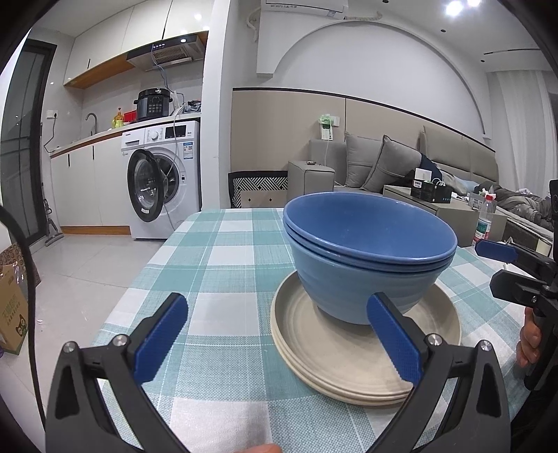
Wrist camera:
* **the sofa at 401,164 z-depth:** 1.333 metres.
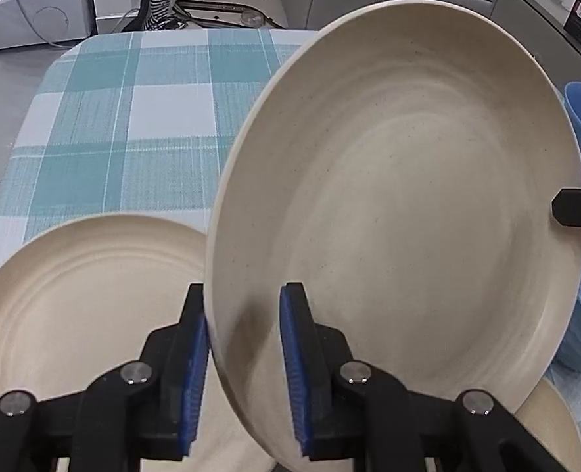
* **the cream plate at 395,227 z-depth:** 0.155 metres.
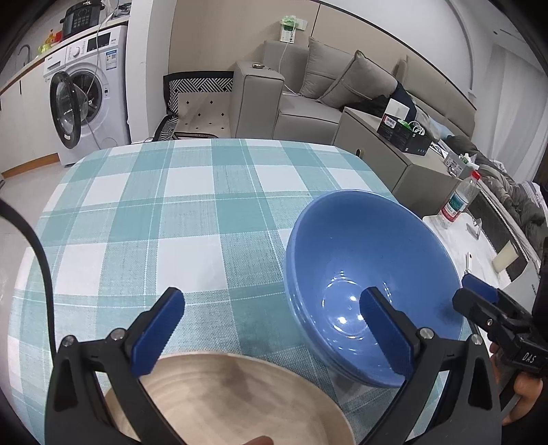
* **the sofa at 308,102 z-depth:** 1.141 metres.
